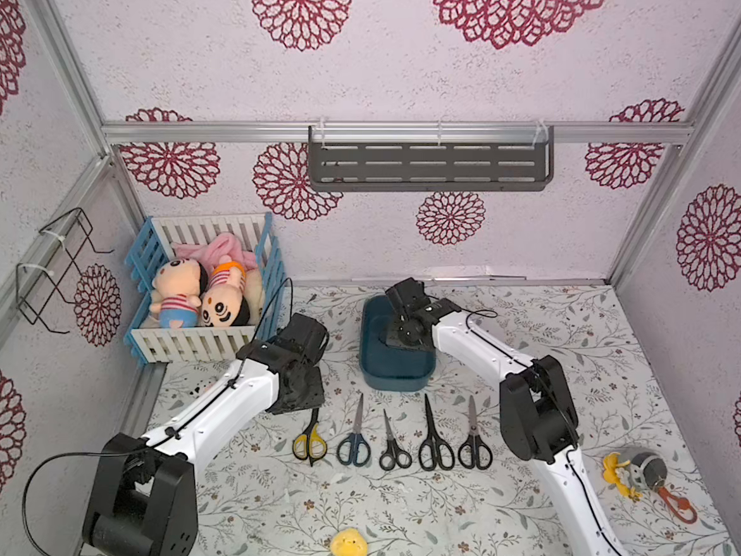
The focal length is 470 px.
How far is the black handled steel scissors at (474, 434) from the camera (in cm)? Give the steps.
Physical span ≈ 13.9 cm
Edge pixels: (474, 401), (474, 466)
Span in the image = 466 - 401 = 65 px
Distance from the camera = focal length × physical span / span in the image = 470 × 13.9 / 65 = 100.5 cm
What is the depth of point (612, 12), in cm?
82.0
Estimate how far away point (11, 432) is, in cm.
74.5
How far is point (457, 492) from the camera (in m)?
0.893
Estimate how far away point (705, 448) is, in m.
0.960
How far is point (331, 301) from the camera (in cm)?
120.7
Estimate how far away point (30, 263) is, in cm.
75.4
